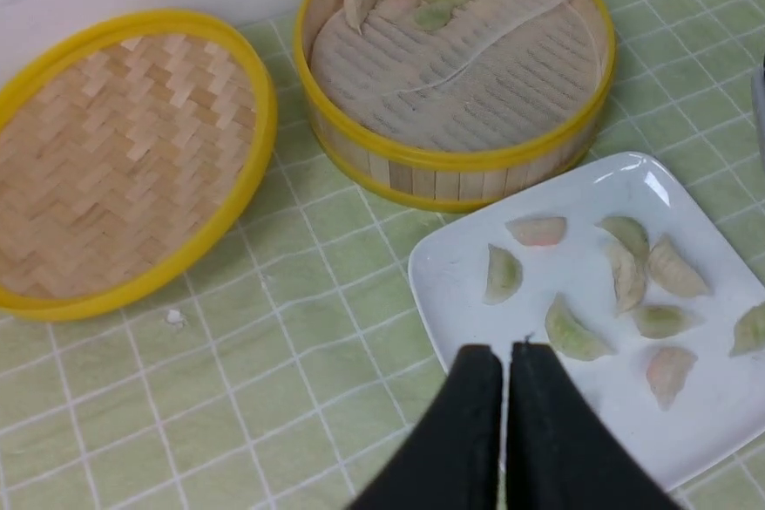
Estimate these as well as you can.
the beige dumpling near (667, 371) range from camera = 54.8cm.
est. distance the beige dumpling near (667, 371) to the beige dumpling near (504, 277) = 13.2cm.
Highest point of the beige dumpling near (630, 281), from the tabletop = 2.8cm.
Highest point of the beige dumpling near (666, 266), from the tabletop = 2.2cm.
